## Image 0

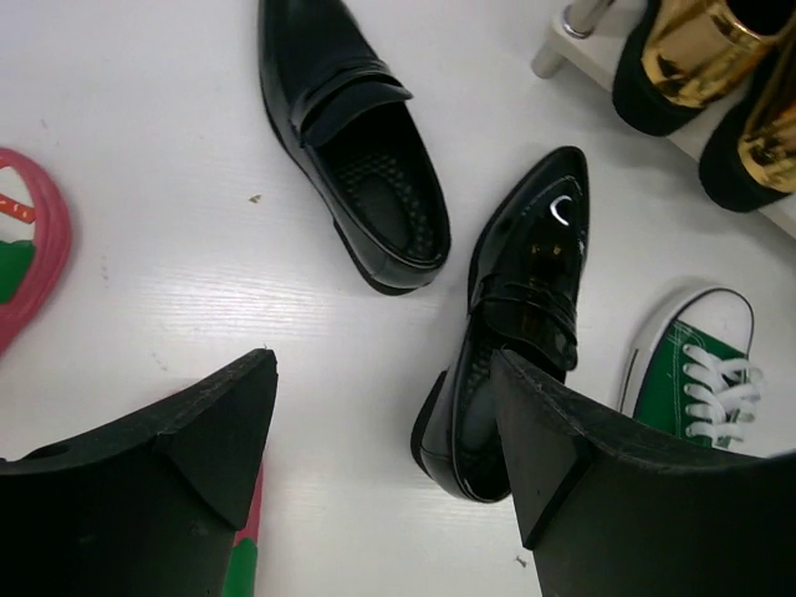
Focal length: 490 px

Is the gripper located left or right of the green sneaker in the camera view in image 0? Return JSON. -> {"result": "left"}
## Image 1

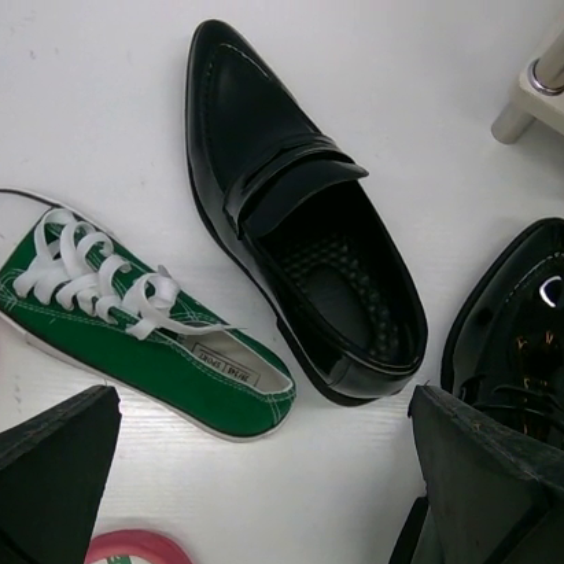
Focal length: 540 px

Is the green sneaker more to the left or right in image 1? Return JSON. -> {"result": "left"}
